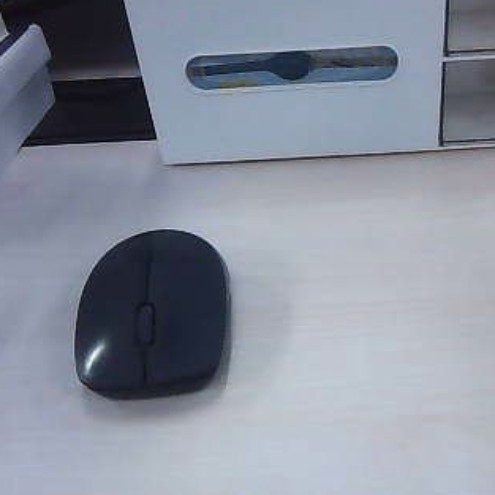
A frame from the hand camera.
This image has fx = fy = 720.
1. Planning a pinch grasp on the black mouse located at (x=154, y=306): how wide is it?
6.1 cm
